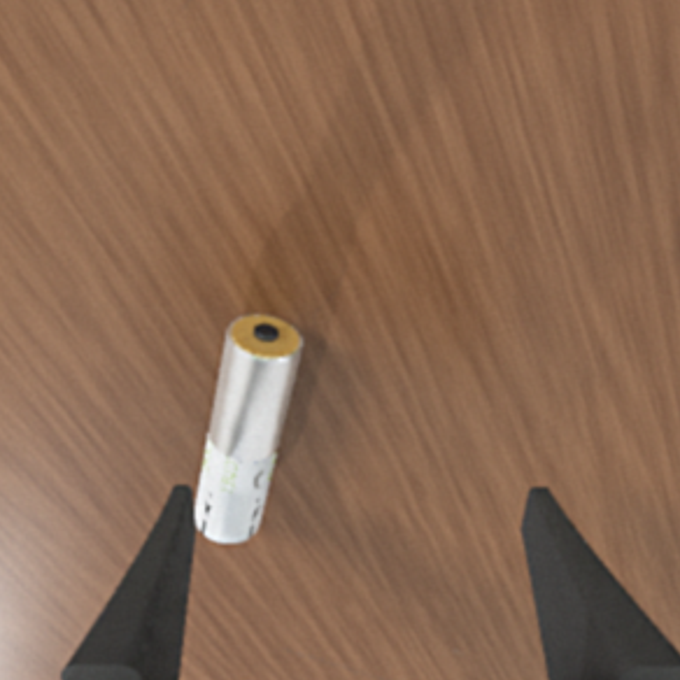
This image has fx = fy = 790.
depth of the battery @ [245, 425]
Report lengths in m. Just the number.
0.151
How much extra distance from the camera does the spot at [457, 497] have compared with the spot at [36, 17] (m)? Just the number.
0.069
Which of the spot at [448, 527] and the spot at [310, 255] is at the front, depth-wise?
spot at [310, 255]
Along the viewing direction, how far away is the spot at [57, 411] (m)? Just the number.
0.163
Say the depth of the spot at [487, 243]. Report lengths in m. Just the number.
0.148
